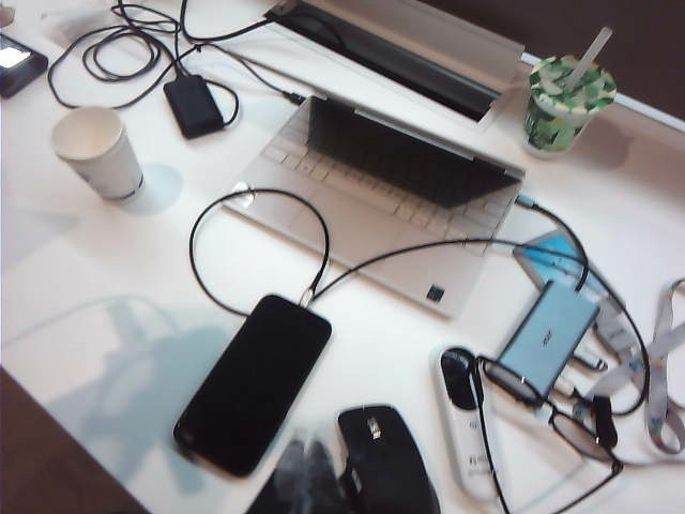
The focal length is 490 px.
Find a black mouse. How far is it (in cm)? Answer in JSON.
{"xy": [386, 459], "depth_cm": 39.0}
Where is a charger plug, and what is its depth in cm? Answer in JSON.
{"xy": [309, 301], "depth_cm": 49.8}
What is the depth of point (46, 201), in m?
0.565
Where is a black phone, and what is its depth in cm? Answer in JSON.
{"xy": [254, 380], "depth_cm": 45.3}
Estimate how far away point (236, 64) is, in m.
0.684
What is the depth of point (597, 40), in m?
0.486
